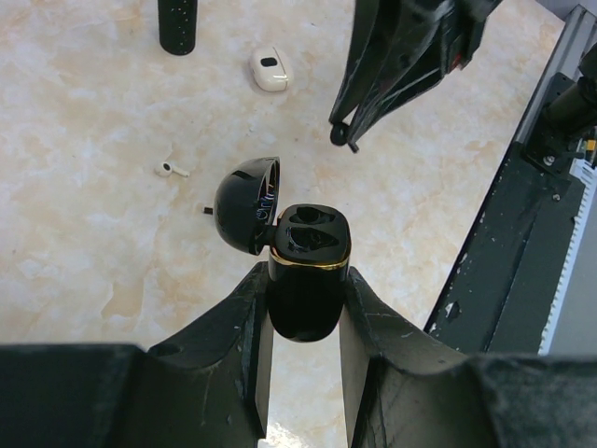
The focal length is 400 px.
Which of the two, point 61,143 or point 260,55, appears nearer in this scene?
point 61,143

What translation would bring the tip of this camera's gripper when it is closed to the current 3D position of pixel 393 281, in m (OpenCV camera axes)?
(0.095, 0.040, 0.264)

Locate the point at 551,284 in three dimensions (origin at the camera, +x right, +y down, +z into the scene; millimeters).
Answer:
(294, 70, 459)

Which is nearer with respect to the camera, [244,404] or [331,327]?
[244,404]

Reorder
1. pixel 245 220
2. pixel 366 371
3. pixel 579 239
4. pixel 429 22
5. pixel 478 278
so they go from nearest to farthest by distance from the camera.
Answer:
pixel 366 371, pixel 245 220, pixel 429 22, pixel 478 278, pixel 579 239

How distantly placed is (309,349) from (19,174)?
301 millimetres

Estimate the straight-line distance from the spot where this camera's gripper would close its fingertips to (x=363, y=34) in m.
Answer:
0.168

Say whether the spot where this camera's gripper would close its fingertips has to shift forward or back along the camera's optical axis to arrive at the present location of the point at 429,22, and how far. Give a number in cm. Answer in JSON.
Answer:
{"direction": "forward", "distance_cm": 5.4}

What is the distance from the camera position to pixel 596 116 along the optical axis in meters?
0.500

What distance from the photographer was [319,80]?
1.600 ft

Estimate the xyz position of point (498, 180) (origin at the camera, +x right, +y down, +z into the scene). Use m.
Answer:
(0.253, -0.055, 0.503)

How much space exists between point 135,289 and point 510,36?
0.656m

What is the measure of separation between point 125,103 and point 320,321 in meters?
0.378

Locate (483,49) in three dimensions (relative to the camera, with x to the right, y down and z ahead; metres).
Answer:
(0.278, -0.261, 0.596)

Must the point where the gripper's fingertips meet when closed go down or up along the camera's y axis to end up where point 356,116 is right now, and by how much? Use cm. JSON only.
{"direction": "up", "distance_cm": 9.4}

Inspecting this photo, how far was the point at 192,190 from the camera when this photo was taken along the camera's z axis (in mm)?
393

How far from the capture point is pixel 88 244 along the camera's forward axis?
350mm

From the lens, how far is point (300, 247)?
10.6 cm

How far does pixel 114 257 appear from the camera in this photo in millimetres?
352

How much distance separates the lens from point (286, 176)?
1.399 feet

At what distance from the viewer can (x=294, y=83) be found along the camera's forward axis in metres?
0.475

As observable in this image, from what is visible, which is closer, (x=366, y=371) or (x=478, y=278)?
(x=366, y=371)

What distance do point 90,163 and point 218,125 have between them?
5.13 inches

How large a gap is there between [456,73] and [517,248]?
10.25 inches

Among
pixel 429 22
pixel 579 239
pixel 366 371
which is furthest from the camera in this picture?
pixel 579 239

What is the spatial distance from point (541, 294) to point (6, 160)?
55.9 cm

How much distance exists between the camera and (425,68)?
0.877ft
